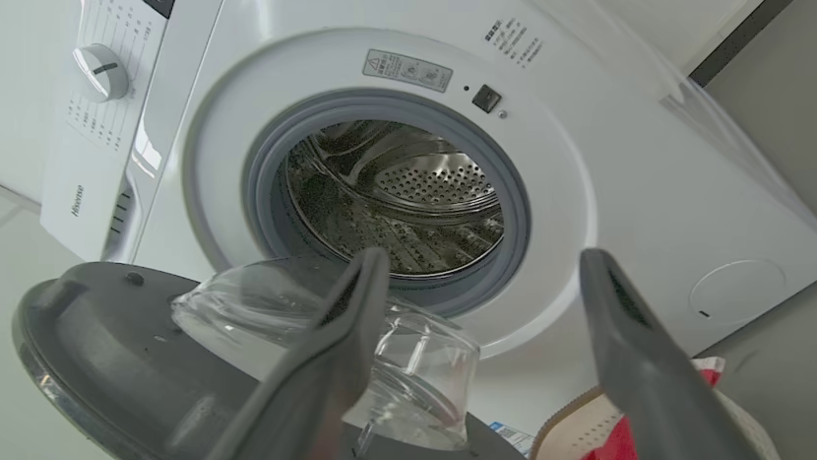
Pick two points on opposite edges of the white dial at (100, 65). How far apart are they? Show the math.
Real size ≈ 5.4 cm
Edges: (96, 43), (108, 100)
Size in the image = sqrt((108 - 96)^2 + (100 - 43)^2) = 58 px
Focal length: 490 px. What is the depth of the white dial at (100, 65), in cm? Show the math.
Depth = focal length * real size / size in the image = 490 * 5.4 / 58 = 45.6 cm
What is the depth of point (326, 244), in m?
0.71
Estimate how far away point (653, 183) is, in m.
0.50
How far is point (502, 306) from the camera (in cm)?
65.6
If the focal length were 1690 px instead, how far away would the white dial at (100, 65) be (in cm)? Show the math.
Depth = focal length * real size / size in the image = 1690 * 5.4 / 58 = 157.3 cm
